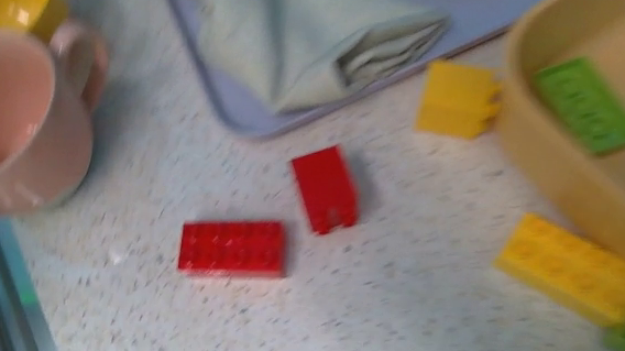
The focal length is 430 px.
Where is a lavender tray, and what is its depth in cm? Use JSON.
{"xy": [517, 3], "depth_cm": 30.1}
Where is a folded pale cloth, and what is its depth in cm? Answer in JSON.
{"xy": [308, 32], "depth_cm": 30.6}
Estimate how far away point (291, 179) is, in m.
0.289
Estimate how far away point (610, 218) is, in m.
0.203
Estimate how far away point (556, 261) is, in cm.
22.4
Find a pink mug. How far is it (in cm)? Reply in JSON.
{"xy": [0, 120], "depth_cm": 31.7}
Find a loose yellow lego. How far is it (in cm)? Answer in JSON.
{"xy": [457, 98], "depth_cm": 25.4}
